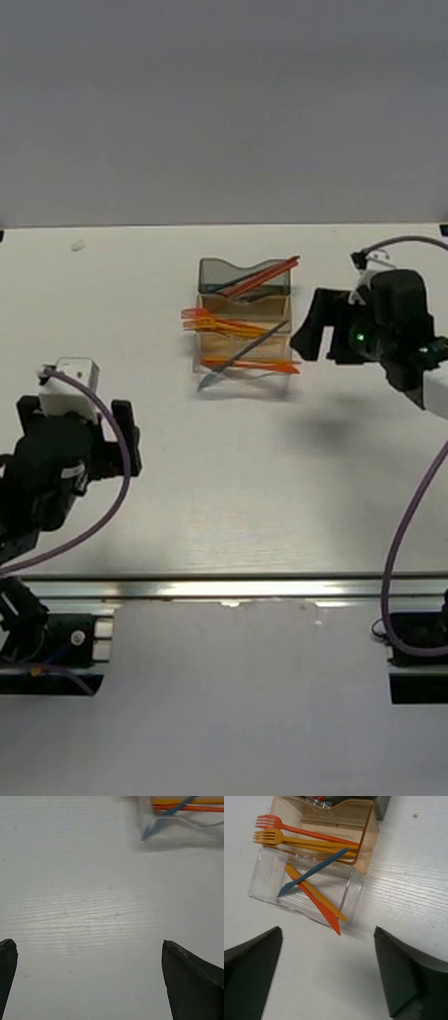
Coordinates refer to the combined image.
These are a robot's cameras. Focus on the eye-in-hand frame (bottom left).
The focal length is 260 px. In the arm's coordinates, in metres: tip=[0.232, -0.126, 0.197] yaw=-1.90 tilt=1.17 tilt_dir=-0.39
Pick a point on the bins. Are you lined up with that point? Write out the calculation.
Bins: pixel (199, 801)
Spot straight below the gripper: (74, 971)
Gap right in the picture ~ 0.169 m
Gap up in the picture ~ 0.233 m
Picture right, in the arm's axes = (cos(yaw), sin(yaw)) = (cos(-1.90), sin(-1.90)) = (-0.323, -0.946)
Picture up, in the arm's axes = (-sin(yaw), cos(yaw)) = (0.946, -0.323)
Move = gap right * picture right + gap up * picture up = 0.169 * (-0.323, -0.946) + 0.233 * (0.946, -0.323) = (0.166, -0.235) m
New position = tip + move = (0.232, -0.126) + (0.166, -0.235) = (0.398, -0.361) m
Distance to move = sqrt(0.166**2 + (-0.235)**2) = 0.288 m
Lined up (within 0.02 m)? 0.288 >= 0.02, so no
